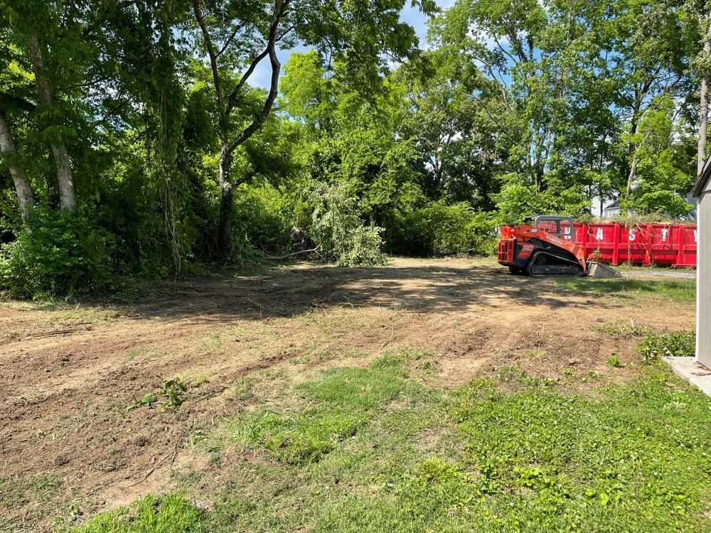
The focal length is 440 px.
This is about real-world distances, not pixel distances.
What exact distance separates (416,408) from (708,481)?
7.20ft

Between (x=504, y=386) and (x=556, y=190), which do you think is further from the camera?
(x=556, y=190)

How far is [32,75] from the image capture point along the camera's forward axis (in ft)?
34.7

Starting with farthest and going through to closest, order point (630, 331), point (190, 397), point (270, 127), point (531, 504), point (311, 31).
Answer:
point (270, 127)
point (311, 31)
point (630, 331)
point (190, 397)
point (531, 504)

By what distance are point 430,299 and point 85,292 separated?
7.45 m

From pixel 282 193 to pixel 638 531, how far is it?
21.0 m

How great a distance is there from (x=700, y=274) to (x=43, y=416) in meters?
7.15

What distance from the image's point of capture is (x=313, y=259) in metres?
20.3

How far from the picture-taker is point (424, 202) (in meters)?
28.0

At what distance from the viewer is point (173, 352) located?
19.1 feet

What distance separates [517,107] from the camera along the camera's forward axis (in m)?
28.2

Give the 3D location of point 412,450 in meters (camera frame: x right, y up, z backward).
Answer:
(0.44, -1.43, -3.41)

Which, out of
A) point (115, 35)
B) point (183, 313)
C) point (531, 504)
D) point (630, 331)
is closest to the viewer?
point (531, 504)

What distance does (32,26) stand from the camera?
718 centimetres

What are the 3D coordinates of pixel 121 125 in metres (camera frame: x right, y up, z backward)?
(-5.99, 3.62, -11.26)

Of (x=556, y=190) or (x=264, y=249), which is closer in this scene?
(x=264, y=249)

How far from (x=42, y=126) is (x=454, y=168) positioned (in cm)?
3087

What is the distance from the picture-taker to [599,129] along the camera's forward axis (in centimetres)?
2764

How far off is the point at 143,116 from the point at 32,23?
3.54 m

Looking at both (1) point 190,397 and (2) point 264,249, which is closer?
(1) point 190,397

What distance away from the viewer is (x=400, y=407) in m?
4.22

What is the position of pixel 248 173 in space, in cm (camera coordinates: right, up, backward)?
(-388, 339, -1594)

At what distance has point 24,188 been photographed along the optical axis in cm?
895
